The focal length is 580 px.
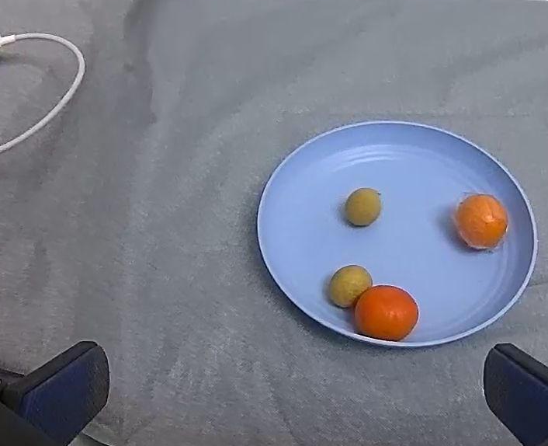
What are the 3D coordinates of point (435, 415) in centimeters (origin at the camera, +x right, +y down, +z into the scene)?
(9.6, 11.6, 32.5)

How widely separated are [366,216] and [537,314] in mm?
137

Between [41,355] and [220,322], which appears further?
[220,322]

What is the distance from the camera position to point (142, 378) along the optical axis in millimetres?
357

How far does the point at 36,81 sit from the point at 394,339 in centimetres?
27.6

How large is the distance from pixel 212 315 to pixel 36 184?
14.3cm

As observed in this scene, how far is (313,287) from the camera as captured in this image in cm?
37.9

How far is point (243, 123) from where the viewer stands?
49.1 cm

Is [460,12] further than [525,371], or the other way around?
[460,12]

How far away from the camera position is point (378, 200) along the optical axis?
404mm

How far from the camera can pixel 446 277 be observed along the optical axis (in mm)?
378

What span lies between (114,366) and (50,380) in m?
0.259

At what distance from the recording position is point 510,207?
0.393m

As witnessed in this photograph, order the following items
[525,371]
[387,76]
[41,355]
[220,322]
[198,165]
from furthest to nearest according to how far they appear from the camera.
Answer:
[387,76], [198,165], [220,322], [41,355], [525,371]

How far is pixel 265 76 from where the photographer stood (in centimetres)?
52.9

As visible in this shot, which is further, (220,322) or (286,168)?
(286,168)

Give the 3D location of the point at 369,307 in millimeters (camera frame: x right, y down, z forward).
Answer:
(57, 51, 344)

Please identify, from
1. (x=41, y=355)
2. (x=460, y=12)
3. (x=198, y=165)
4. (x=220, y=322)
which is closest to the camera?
(x=41, y=355)

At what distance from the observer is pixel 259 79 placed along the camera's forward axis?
1.732 ft

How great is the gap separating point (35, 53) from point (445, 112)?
0.339m

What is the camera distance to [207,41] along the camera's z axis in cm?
57.0

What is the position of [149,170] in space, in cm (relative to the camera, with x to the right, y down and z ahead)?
(-10.2, -4.2, 46.2)

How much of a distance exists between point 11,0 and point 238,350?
0.298m
